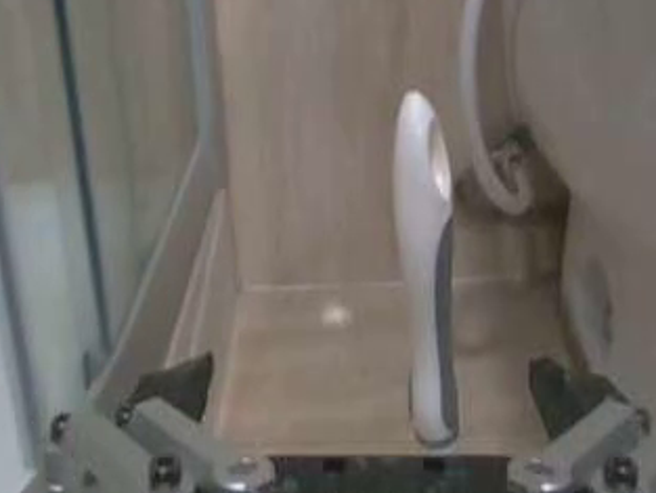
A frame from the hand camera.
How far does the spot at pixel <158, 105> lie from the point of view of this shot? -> I'd estimate 720 mm.
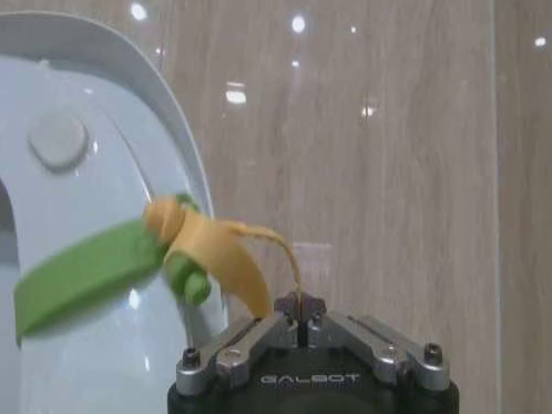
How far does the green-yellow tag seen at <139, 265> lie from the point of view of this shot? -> I'd estimate 173 mm.
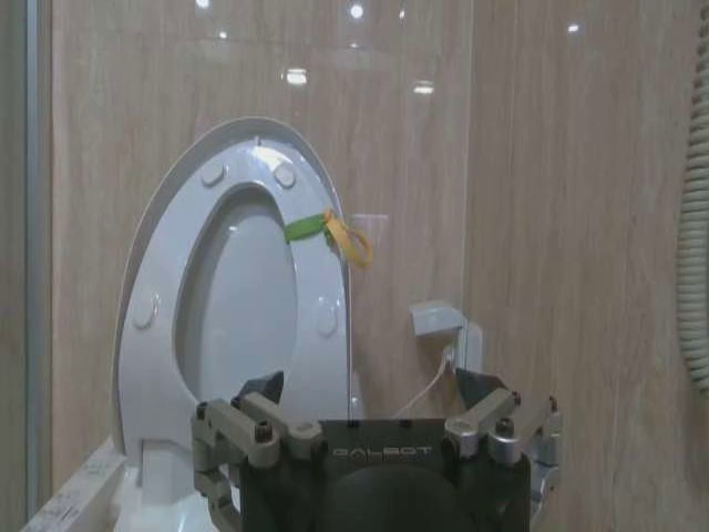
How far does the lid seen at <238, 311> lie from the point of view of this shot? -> I'd estimate 645 mm.
